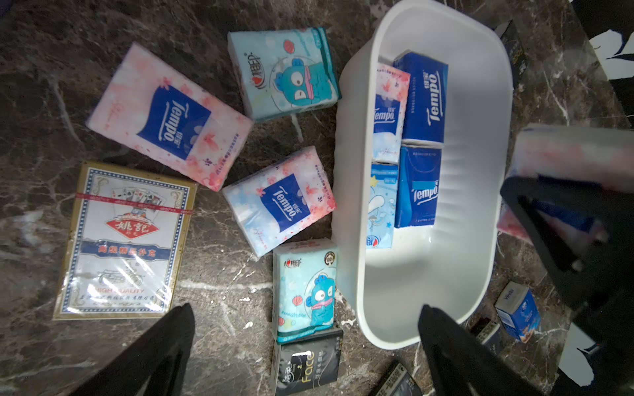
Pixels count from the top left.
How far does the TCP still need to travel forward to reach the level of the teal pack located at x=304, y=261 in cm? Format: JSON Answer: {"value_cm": 7}
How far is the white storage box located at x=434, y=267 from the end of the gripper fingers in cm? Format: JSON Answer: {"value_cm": 22}
